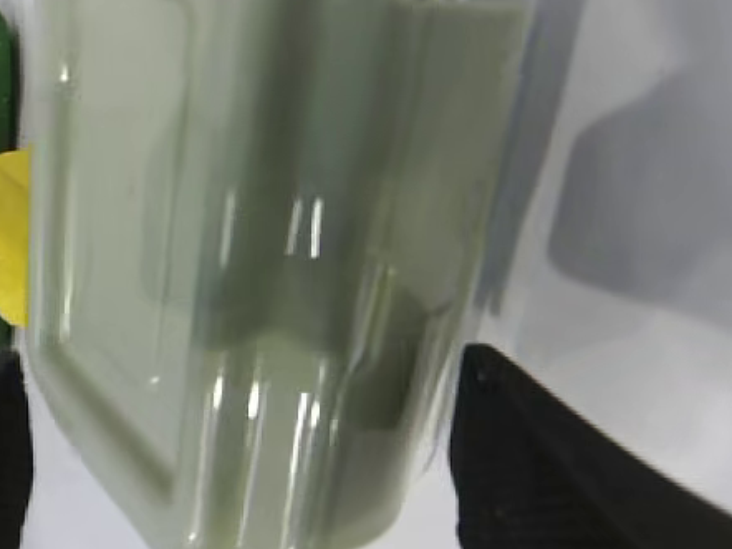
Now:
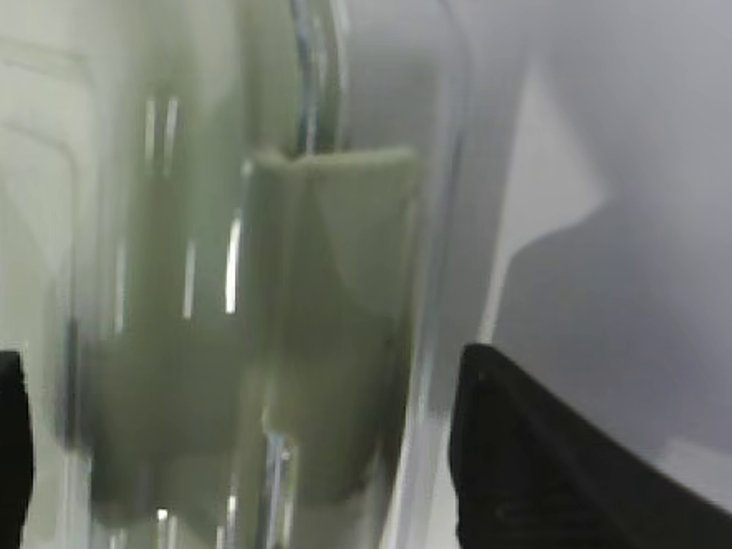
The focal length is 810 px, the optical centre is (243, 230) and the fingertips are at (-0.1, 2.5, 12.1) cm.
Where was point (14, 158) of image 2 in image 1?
[122, 12]
